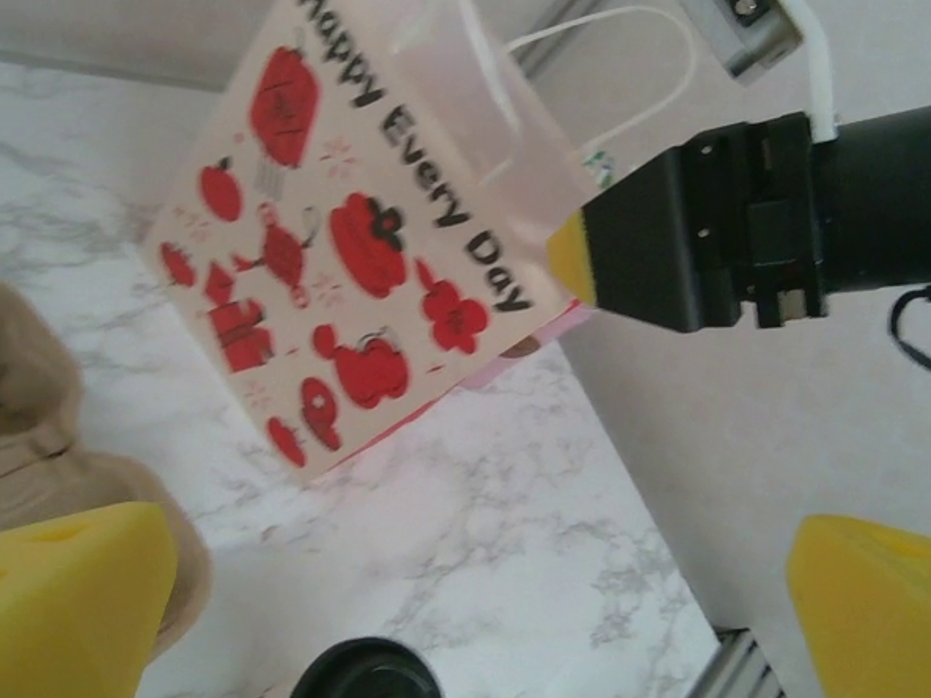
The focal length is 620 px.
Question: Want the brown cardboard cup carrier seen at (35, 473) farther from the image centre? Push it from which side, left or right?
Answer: right

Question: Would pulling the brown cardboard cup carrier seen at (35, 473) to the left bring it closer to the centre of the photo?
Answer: no

